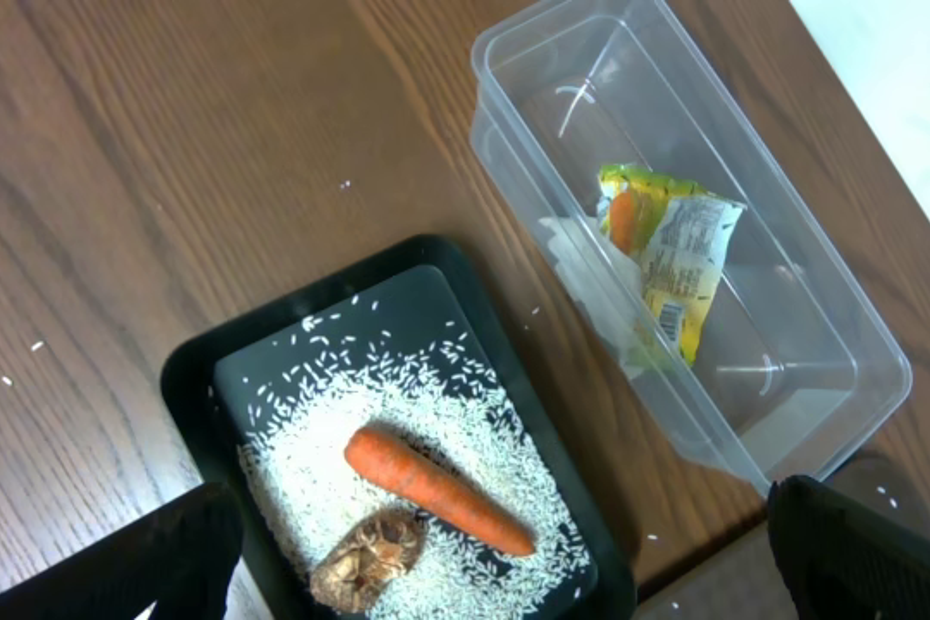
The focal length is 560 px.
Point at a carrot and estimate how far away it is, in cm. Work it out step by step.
Pixel: (383, 457)
Edge pixels: (350, 442), (529, 537)
Size in pixels = sqrt((529 - 350)^2 + (537 - 442)^2) = 203 px
Physical size: about 12.9 cm
Distance = focal length * physical size / size in pixels = 560 * 12.9 / 203 = 35.6 cm
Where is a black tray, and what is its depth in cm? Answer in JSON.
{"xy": [205, 415], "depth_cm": 33.4}
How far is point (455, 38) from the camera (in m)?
0.42
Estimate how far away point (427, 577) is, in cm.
35.1
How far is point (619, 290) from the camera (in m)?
0.33
